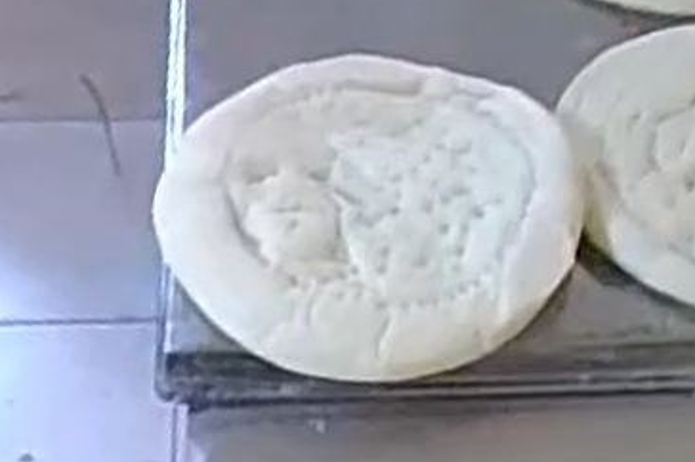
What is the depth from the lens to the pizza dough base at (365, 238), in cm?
72.7
